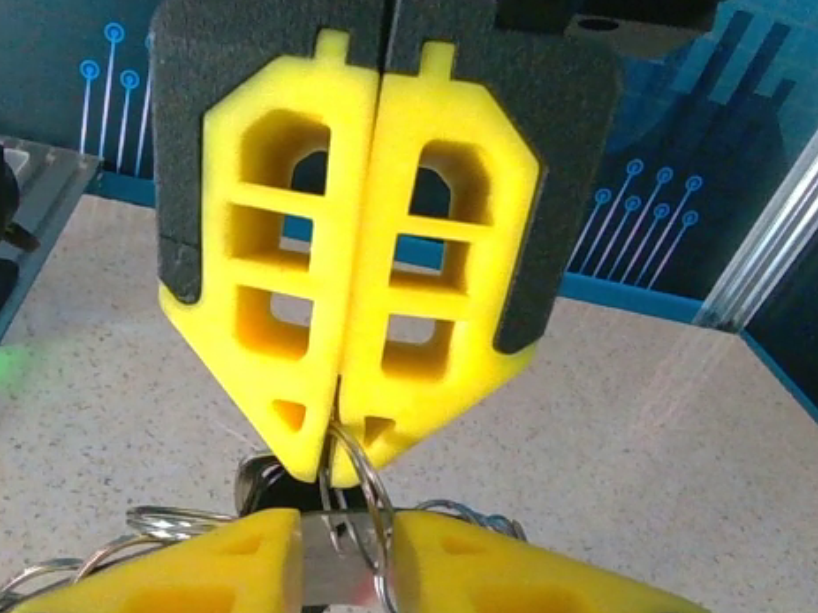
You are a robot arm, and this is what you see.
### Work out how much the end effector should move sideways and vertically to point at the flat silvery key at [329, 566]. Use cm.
0.3 to the left / 1.3 down

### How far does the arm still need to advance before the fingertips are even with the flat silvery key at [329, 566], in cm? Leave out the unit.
0.8

